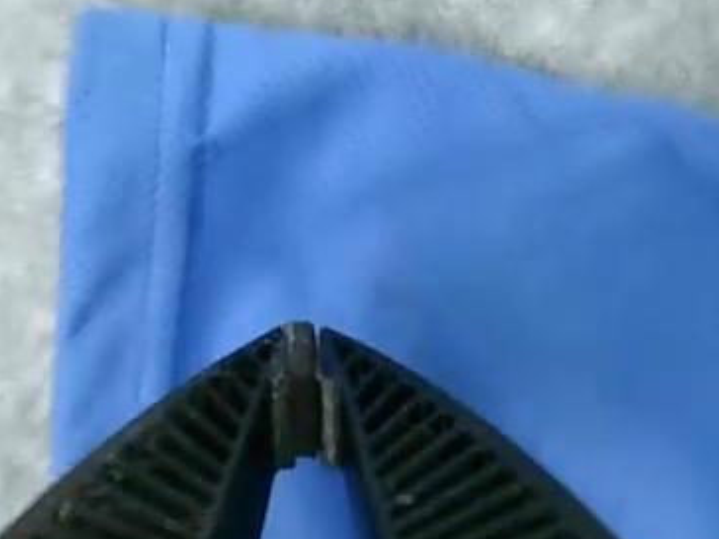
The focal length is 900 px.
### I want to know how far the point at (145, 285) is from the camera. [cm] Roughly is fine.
~13 centimetres.

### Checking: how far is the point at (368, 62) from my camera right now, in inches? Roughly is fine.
~5 inches.

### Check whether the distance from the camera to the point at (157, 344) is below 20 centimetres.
Yes.

